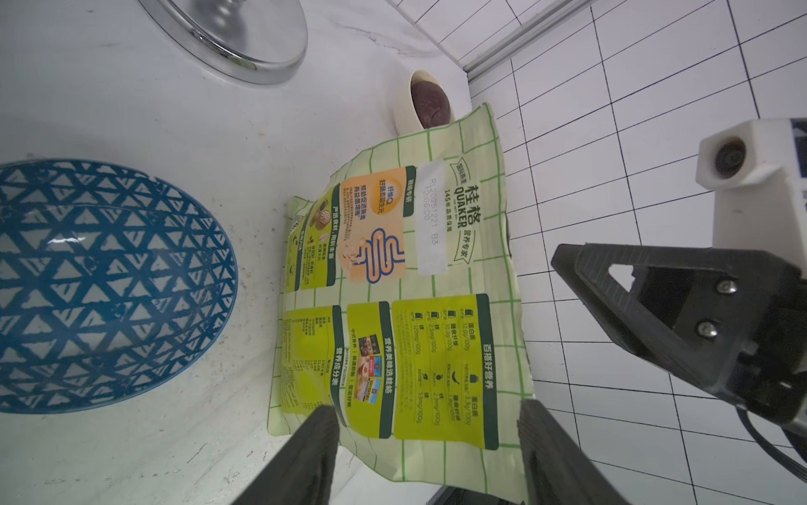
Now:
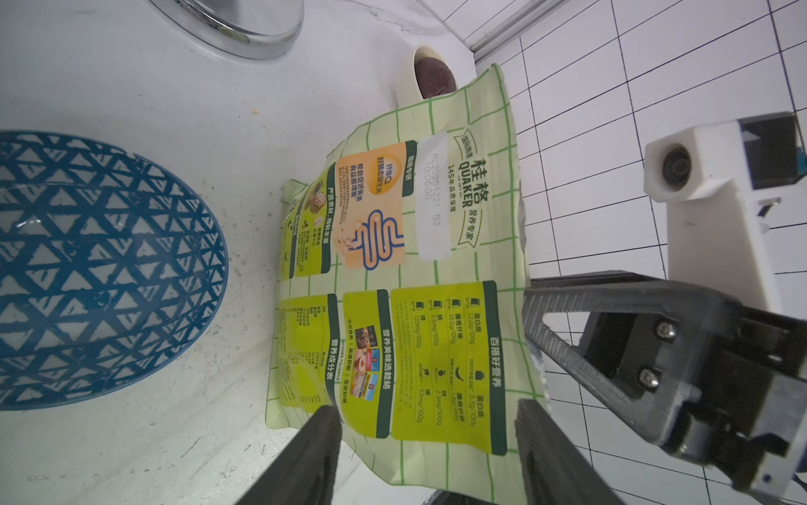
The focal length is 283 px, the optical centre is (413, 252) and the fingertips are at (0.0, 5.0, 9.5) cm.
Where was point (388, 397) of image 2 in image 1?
[390, 400]
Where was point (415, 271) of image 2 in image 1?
[415, 285]
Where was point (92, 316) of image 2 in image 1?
[109, 327]
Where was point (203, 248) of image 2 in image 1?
[214, 262]
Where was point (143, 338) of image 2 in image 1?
[157, 347]
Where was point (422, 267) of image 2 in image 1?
[421, 281]
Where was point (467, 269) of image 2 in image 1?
[462, 283]
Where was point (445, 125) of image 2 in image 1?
[441, 153]
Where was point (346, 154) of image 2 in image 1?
[351, 176]
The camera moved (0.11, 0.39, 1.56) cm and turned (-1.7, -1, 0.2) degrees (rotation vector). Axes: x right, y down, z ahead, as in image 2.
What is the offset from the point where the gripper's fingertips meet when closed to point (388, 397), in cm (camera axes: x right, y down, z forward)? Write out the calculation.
Match in image 1: (390, 400)
Lens distortion: small
Without the rotation = (390, 400) rotated by (1.7, 1, -0.2) degrees = (396, 389)
Disparity in x = 396 - 388 = 8 px, too small to triangulate
Depth: about 14.8 cm
Right of the camera: about -1.3 cm
Down from the camera: about 7.1 cm
From the fingertips = (right, down, depth) - fingertips = (-1.3, 7.1, 14.8) - (0.0, 5.0, 9.5) = (-1.3, 2.1, 5.3) cm
Is that point where the fingertips would close? no
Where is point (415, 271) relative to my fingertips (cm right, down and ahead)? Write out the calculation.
Match in image 1: (415, 285)
Lens distortion: small
Without the rotation = (415, 285) rotated by (1.7, 1, -0.2) degrees = (420, 277)
Disparity in y = 277 - 271 = 6 px, too small to triangulate
Depth: about 15.2 cm
Right of the camera = (x - centre x) * depth / focal length = (415 - 413) * 15.2 / 283 = 0.1 cm
Down from the camera = (y - centre y) * depth / focal length = (271 - 252) * 15.2 / 283 = 1.0 cm
From the fingertips = (right, down, depth) - fingertips = (0.1, 1.0, 15.2) - (0.0, 5.0, 9.5) = (0.1, -4.0, 5.7) cm
Is that point where the fingertips would close? no
